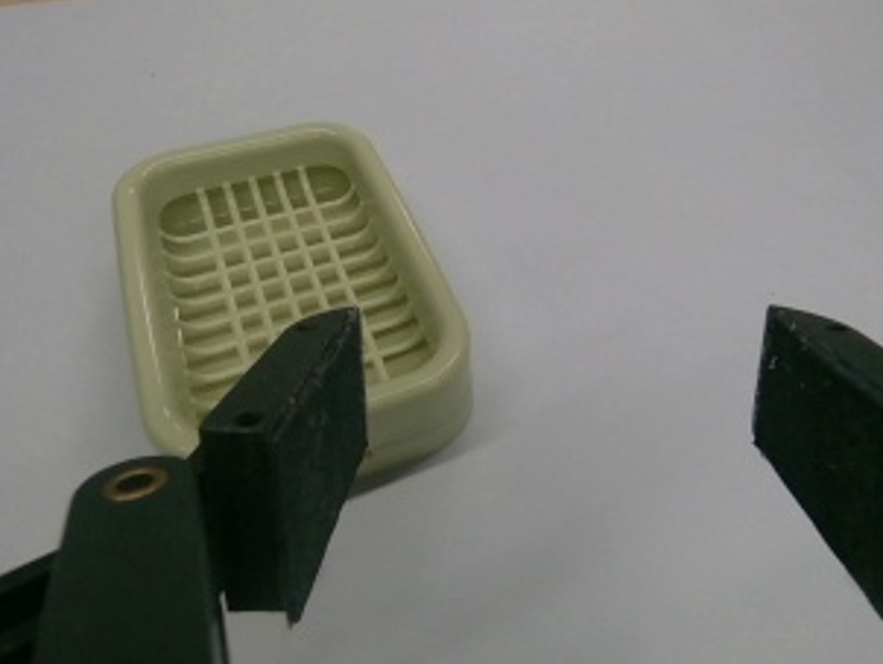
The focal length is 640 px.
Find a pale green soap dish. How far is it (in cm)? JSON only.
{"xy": [290, 282], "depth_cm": 20.0}
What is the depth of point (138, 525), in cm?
6.1
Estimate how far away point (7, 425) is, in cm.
18.1
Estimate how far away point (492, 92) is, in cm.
30.2
